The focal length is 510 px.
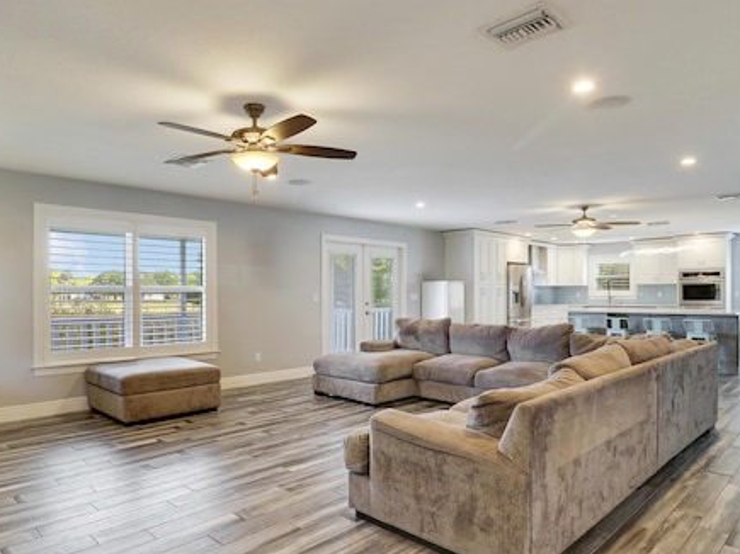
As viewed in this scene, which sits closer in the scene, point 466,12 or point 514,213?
point 466,12

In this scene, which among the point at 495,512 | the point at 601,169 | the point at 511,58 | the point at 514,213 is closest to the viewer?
the point at 495,512

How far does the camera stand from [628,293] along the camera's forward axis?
12.4 meters

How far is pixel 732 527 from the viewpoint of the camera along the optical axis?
2.84 metres

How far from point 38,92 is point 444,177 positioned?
392 cm

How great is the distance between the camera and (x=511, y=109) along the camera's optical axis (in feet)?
12.2

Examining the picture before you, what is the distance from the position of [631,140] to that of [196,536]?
4.45 m

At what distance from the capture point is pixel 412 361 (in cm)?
617

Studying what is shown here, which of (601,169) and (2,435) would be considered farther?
(601,169)

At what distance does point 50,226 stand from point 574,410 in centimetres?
535

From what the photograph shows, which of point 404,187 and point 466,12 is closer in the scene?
point 466,12

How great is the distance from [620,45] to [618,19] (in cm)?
29

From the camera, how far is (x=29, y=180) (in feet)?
16.8

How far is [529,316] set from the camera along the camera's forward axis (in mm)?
11794

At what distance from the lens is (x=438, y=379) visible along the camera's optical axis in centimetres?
594

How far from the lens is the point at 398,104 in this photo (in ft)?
11.8

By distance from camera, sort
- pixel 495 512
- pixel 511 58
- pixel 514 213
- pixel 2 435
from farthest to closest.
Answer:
pixel 514 213
pixel 2 435
pixel 511 58
pixel 495 512

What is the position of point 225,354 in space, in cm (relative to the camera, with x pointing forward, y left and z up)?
(671, 198, -106)

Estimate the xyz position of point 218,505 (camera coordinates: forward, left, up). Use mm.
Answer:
(2929, 919, -1387)

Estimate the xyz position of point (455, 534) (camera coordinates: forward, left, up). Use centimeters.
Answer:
(236, -40, -122)

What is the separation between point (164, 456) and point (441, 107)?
3.34 meters

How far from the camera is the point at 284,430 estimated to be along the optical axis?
4.59 m

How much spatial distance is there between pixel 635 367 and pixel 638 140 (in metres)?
2.25
